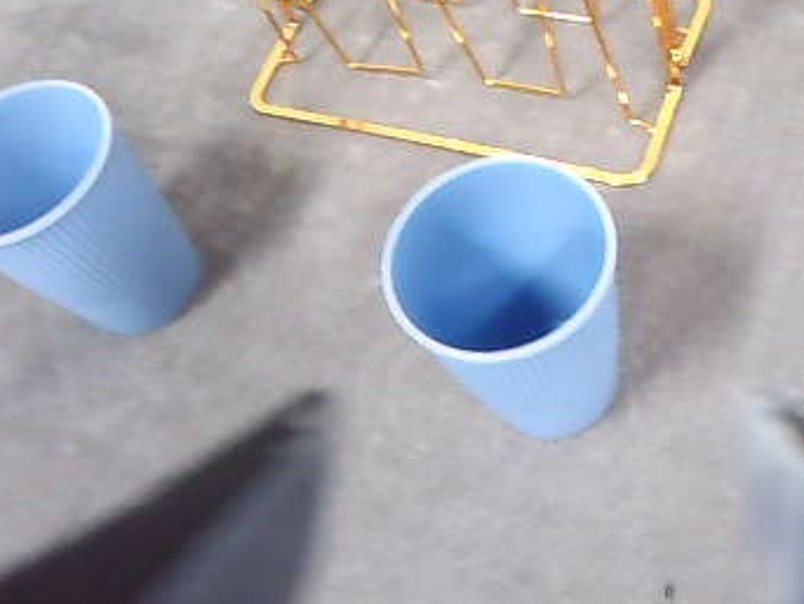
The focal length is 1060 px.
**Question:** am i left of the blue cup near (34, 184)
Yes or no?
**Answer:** no

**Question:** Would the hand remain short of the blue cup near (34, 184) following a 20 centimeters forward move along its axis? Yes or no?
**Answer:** yes

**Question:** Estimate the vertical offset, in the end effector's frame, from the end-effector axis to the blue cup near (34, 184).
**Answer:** down: 9.2 centimeters

